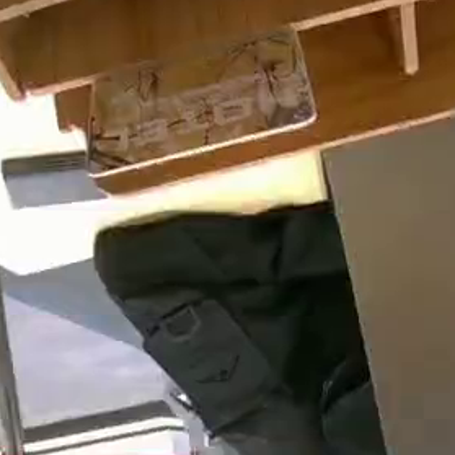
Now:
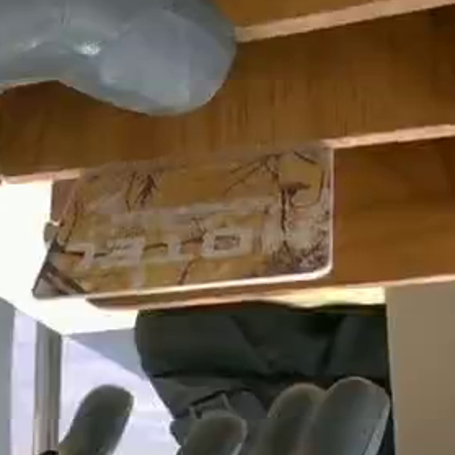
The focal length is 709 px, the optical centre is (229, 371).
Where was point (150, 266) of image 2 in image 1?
[178, 137]
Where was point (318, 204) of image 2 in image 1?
[295, 73]
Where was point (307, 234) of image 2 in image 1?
[292, 96]
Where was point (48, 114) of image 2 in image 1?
[57, 33]
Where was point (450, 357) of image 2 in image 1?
[394, 227]
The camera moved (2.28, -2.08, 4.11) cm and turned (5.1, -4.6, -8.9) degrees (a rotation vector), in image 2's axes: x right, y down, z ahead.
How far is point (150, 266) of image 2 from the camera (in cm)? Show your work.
Match in image 1: (178, 137)
Lens distortion: small
Corrected for the turn = (178, 137) rotated by (-5.1, 4.6, 8.9) degrees = (266, 205)
Disparity in x = 266 - 150 = 116 px
Pixels from centre = 266 - 229 = 37 px
Depth = (focal length · move right - pixels from centre · move ahead) / disparity = (709 · 2.28 - 37 · 4.11) / 116 = (1616.52 - 152.07) / 116 = 1464.45 / 116 = 12.6 cm
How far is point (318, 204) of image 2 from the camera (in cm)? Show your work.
Match in image 1: (295, 73)
Lens distortion: small
Corrected for the turn = (295, 73) rotated by (-5.1, 4.6, 8.9) degrees = (390, 159)
Disparity in x = 390 - 318 = 72 px
Pixels from centre = 390 - 229 = 161 px
Depth = (focal length · move right - pixels from centre · move ahead) / disparity = (709 · 2.28 - 161 · 4.11) / 72 = (1616.52 - 661.71) / 72 = 954.81 / 72 = 13.3 cm
